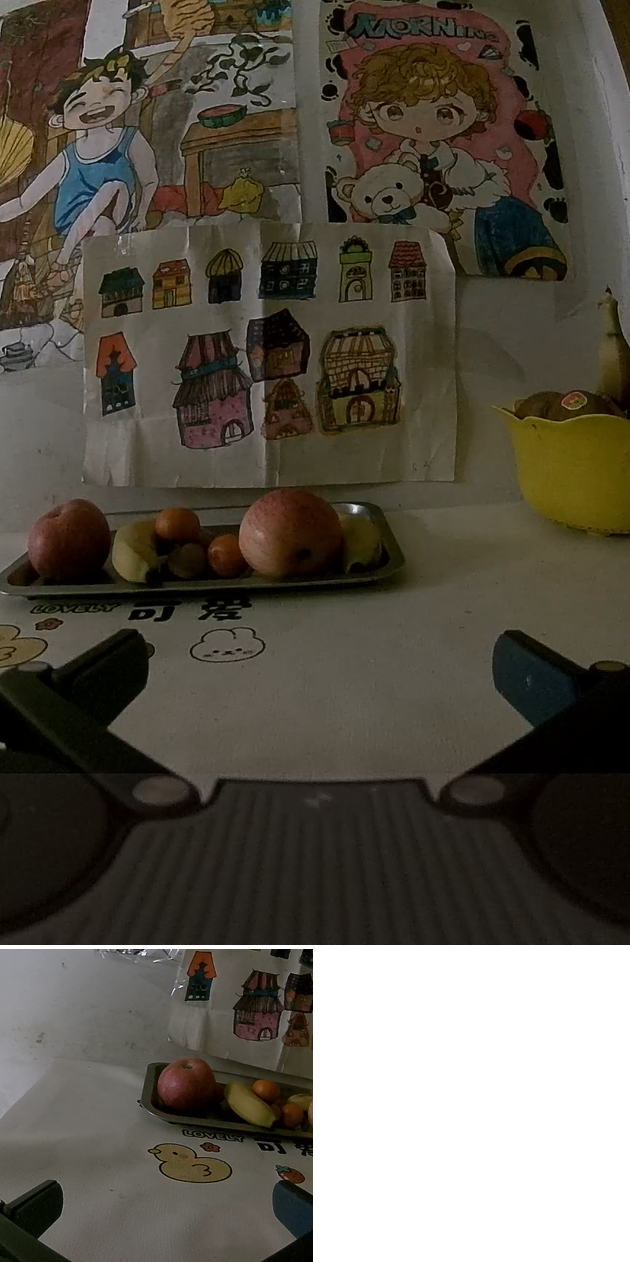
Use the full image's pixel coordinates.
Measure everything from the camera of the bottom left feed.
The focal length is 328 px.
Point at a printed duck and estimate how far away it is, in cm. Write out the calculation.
Position in the image: (192, 1163)
Edge pixels: (155, 1157), (231, 1174)
Size in pixels = √((231 - 155)² + (1174 - 1157)²) = 78 px
Physical size ≈ 6.7 cm
Distance from the camera = focal length × physical size / size in pixels = 328 × 6.7 / 78 = 28.2 cm
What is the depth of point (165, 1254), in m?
0.176
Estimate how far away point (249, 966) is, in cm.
46.4
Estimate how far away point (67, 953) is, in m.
0.451
